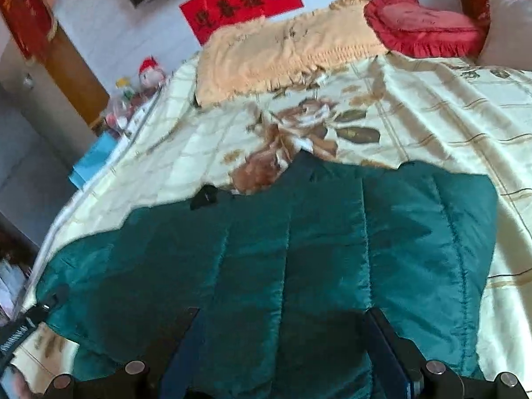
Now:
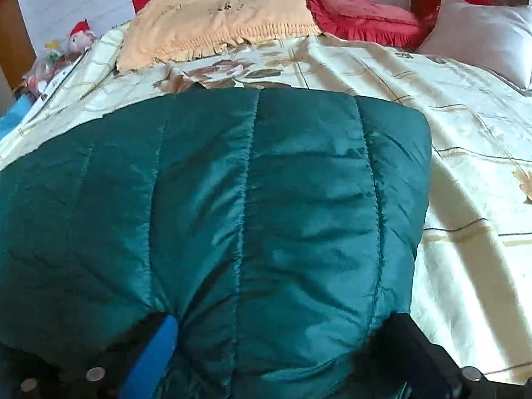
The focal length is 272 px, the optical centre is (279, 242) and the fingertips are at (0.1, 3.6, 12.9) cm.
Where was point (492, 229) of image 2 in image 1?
out of view
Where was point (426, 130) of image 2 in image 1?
[492, 193]
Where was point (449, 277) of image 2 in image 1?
[510, 315]
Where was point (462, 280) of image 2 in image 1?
[519, 317]
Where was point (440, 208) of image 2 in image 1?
[507, 255]
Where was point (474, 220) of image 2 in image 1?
out of view
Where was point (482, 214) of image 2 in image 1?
out of view
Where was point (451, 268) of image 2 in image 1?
[512, 308]
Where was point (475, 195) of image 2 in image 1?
out of view
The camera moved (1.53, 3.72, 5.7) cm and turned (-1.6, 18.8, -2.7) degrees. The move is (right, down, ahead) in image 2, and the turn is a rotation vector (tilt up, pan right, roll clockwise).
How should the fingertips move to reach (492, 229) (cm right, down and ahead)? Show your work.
Match in image 1: out of view, so can't triangulate
Depth by eye: about 13.9 cm
Right of the camera: about 14.0 cm
Down from the camera: about -0.9 cm
Offset = (right, down, depth) - fingertips = (14.0, -0.9, 13.9) - (0.1, 3.6, 12.9) = (13.9, -4.5, 1.0) cm
Is that point where the fingertips would close? no
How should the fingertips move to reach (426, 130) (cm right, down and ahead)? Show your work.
Match in image 1: (492, 193)
Lens distortion: too large to triangulate
Depth by eye: about 13.8 cm
Right of the camera: about 8.9 cm
Down from the camera: about -6.8 cm
Offset = (right, down, depth) - fingertips = (8.9, -6.8, 13.8) - (0.1, 3.6, 12.9) = (8.8, -10.4, 0.9) cm
Is that point where the fingertips would close? no
